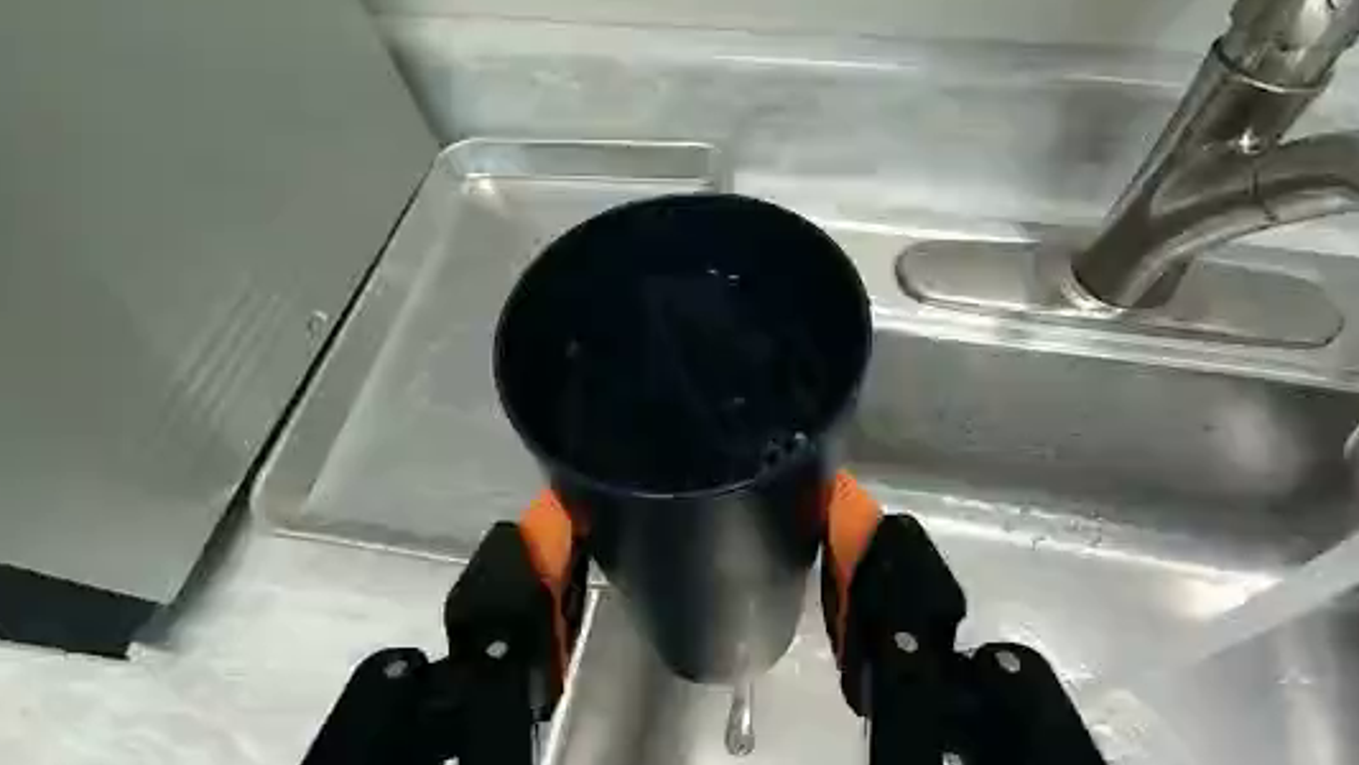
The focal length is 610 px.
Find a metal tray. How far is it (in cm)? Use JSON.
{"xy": [399, 452], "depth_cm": 37.6}
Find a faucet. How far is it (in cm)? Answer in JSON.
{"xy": [1225, 177], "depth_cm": 26.2}
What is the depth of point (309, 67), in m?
0.346
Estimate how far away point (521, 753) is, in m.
0.104
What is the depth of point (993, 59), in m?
0.379
